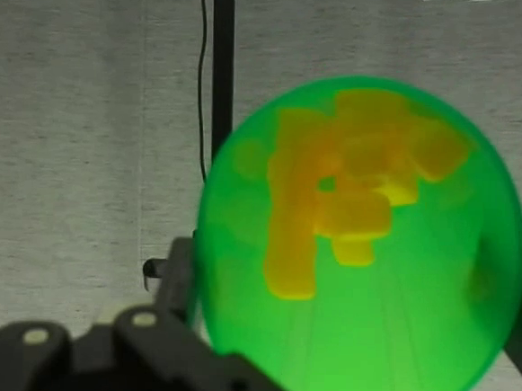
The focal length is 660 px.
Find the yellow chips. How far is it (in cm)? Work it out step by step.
Position in the image: (295, 234)
Edges: (266, 254), (406, 100)
Span in pixels = sqrt((406 - 266)^2 + (254 - 100)^2) = 208 px
Actual span ≈ 4.8 cm
Depth = focal length * actual span / span in pixels = 660 * 4.8 / 208 = 15.2 cm
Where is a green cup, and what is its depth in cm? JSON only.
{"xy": [397, 343], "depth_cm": 15.2}
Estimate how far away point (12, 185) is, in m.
1.069
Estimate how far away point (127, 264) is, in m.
1.052
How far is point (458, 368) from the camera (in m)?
0.148
